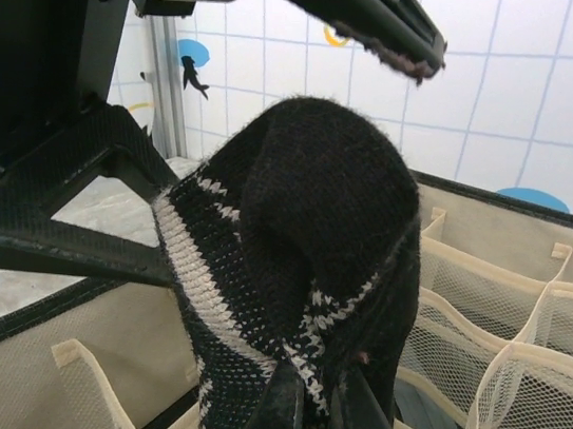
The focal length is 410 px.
I'm wondering how far the point at x=380, y=151 is from the point at x=239, y=6. (in inches)
Answer:
23.2 inches
does the point at x=107, y=94 sit further than 4.4 inches away from the lens
Answer:
yes
How far away does the point at x=331, y=90 sit from the point where this was shot? (in inches)
Answer:
21.2 inches
Which lies at a shorter distance from the camera: the point at x=380, y=151 or the point at x=511, y=20?
Answer:
the point at x=380, y=151
